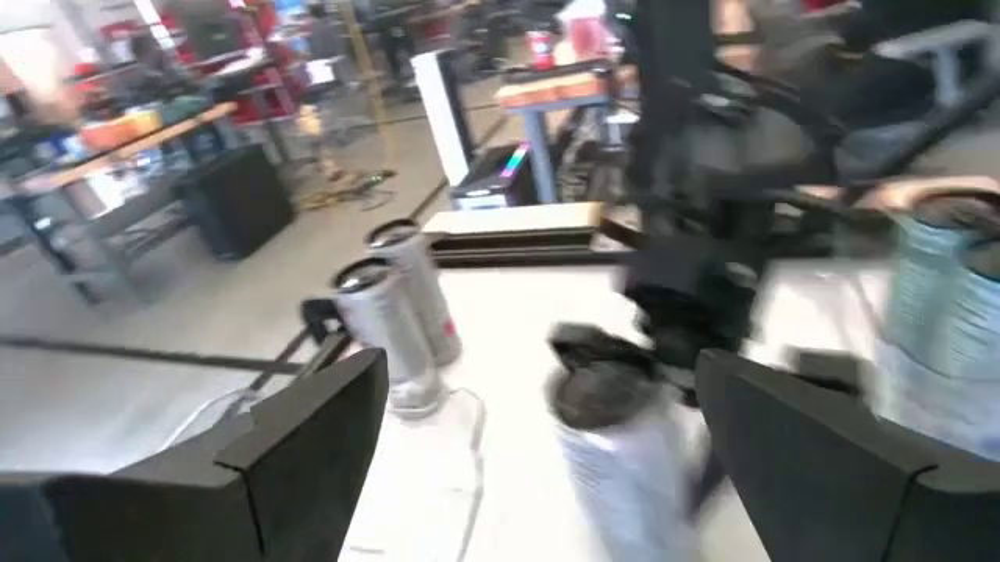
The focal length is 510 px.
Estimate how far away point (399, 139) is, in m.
4.947
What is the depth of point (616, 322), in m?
0.538
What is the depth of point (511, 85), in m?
1.690
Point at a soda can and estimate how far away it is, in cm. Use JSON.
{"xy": [939, 231], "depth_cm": 29.2}
